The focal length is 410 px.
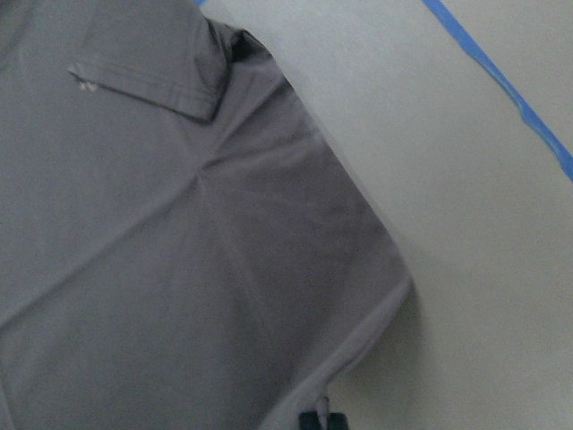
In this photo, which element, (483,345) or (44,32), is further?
(44,32)

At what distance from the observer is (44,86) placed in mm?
425

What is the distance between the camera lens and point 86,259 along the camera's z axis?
37.9cm

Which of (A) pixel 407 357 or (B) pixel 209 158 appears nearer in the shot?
(A) pixel 407 357

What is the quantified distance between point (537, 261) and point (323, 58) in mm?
220

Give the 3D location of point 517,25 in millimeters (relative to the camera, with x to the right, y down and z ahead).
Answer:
(167, -136, 298)

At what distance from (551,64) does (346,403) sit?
0.922 feet

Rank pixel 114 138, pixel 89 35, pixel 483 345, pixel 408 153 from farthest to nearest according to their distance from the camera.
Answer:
pixel 89 35 > pixel 114 138 > pixel 408 153 > pixel 483 345

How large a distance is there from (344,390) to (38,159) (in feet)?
1.18

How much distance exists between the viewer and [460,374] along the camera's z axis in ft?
0.92

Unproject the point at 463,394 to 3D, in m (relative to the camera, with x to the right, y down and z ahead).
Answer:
(0.118, 0.122, 0.278)

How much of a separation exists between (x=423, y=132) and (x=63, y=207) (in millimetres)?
332

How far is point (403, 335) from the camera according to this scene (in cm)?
29.4

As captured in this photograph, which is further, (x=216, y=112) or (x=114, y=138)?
(x=114, y=138)

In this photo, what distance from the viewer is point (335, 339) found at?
1.004ft

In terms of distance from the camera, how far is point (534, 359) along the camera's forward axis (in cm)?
26.8

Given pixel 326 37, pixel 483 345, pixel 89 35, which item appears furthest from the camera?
pixel 89 35

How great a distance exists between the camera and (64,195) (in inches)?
15.65

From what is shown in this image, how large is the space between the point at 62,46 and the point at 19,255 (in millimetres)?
217

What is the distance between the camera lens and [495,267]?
0.28m

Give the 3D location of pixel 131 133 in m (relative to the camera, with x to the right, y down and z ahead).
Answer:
(-0.146, -0.075, 0.385)

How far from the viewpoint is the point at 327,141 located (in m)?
0.33

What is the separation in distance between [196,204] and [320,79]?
0.15 metres
